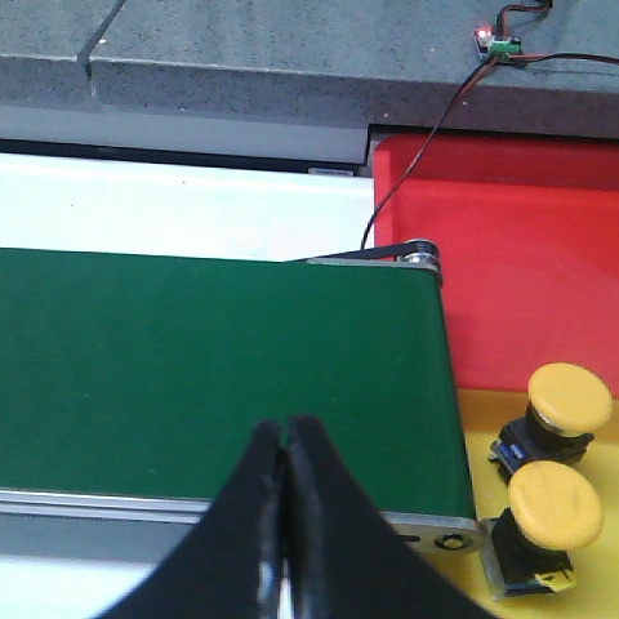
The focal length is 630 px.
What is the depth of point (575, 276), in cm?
46.0
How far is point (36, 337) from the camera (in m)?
0.329
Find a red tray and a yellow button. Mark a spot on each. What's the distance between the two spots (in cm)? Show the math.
Red tray: pixel (566, 239), depth ≈ 48.8 cm
Yellow button: pixel (555, 503), depth ≈ 26.3 cm
Gap in the image plane ≈ 16.5 cm
Depth gap = 48.8 − 26.3 = 22.5 cm
Straight-line distance = √(gap in the image plane² + depth gap²) = √(16.5² + 22.5²) = 27.9 cm
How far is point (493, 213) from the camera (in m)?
0.508
